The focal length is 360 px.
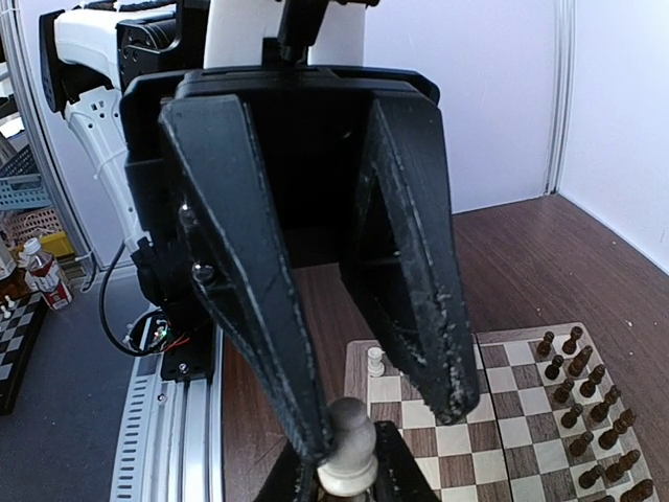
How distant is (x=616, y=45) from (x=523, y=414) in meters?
0.65

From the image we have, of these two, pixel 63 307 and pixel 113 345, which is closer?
pixel 113 345

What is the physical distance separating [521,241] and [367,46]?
41.2 cm

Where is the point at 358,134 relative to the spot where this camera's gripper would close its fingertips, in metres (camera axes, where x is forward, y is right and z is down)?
(0.003, 0.003, -0.086)

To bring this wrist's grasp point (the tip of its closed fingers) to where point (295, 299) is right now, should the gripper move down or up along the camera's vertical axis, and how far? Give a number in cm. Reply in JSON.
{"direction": "up", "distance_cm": 4.6}

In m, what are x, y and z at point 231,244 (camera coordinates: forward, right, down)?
(0.061, -0.019, -0.001)

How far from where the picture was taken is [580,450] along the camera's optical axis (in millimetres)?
225

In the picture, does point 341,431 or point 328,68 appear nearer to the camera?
point 341,431

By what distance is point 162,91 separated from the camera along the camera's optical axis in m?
0.09

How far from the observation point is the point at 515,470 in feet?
0.77

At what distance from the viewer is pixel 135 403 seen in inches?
13.78

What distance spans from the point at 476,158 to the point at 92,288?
0.79 metres

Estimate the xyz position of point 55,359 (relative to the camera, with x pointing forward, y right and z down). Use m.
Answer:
(0.406, -0.436, 0.171)

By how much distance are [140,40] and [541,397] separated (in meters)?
0.43

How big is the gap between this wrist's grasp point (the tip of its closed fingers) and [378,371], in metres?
0.26

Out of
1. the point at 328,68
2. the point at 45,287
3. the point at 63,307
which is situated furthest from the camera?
the point at 63,307

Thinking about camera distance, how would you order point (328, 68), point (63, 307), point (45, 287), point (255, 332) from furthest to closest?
1. point (63, 307)
2. point (45, 287)
3. point (328, 68)
4. point (255, 332)

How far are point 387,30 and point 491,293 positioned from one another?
44.0 cm

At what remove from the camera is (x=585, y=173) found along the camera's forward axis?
618 millimetres

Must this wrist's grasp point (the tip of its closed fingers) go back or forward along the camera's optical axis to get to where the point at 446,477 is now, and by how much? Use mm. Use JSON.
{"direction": "forward", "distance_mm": 151}

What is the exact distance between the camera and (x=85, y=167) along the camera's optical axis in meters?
0.51

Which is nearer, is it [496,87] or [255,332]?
[255,332]

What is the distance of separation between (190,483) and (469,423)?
0.893ft

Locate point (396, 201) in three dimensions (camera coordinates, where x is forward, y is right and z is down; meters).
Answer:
(0.076, 0.012, -0.010)

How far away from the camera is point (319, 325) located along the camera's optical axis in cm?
44.4

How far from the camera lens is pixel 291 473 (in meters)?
0.06

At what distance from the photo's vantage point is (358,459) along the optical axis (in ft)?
0.21
